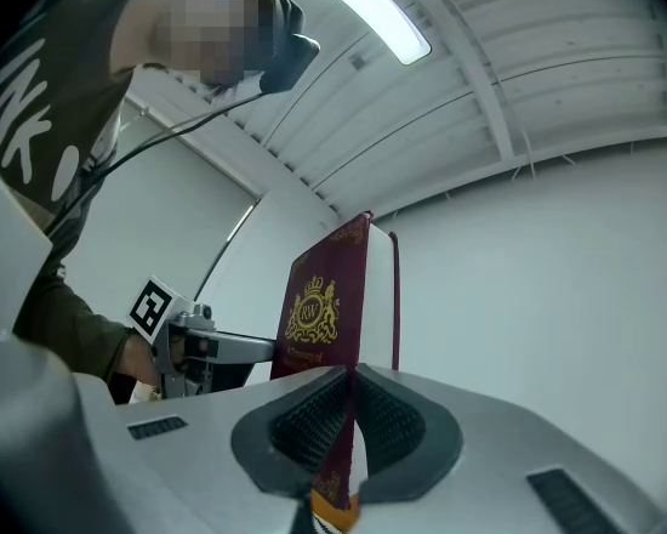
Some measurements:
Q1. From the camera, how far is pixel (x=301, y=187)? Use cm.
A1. about 188.9 centimetres

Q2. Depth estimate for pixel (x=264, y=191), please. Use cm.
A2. about 172.8 centimetres

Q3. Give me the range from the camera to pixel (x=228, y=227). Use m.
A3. about 1.577 metres

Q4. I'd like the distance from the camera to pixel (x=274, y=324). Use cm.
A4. about 150.1 centimetres

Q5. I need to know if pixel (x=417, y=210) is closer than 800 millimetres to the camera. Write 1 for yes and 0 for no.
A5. 0

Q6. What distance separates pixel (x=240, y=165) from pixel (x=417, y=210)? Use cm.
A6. about 171.3 centimetres

